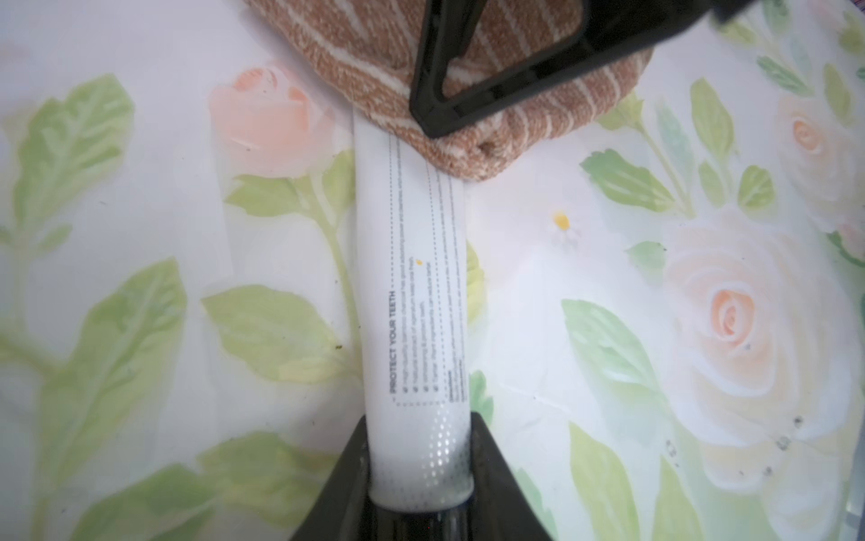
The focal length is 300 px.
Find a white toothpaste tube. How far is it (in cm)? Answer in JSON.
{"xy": [410, 288], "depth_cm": 9.9}
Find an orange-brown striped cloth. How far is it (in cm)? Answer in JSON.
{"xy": [356, 38], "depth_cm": 11.5}
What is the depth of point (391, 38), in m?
0.119
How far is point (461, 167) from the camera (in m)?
0.114
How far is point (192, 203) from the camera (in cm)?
10.1
